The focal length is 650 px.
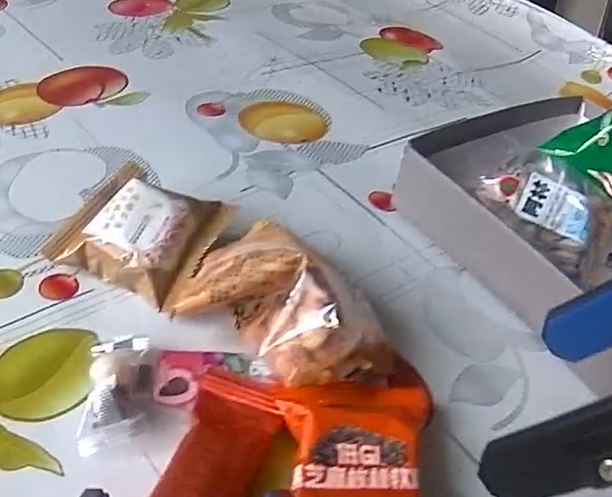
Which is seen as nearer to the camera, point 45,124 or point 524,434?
point 524,434

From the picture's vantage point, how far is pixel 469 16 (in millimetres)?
602

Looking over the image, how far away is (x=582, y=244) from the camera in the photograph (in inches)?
11.93

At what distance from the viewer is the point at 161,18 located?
510 millimetres

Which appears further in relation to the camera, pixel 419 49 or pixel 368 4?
pixel 368 4

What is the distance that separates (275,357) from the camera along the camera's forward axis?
0.727ft

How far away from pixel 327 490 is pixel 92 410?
0.285 feet

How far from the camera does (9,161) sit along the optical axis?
333mm

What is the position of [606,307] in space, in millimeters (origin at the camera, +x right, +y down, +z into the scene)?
(91, 14, 178)

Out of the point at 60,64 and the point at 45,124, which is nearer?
the point at 45,124

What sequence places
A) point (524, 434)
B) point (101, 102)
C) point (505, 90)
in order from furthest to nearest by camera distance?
1. point (505, 90)
2. point (101, 102)
3. point (524, 434)

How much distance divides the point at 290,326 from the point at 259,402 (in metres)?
0.03

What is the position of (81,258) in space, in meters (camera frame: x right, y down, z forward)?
(-0.094, 0.003, 0.261)

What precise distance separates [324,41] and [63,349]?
359 millimetres

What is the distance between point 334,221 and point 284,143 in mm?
74

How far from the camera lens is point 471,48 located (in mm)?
547

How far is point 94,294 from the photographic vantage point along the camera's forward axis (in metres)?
0.27

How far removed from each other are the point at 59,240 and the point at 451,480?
7.51 inches

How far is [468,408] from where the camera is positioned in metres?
0.25

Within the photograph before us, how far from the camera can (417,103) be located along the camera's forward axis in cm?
44.2

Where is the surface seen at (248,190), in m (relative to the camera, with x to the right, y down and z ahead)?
(-0.029, -0.030, 0.335)

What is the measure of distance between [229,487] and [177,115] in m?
0.25

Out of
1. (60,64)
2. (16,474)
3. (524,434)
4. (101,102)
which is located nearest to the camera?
(524,434)
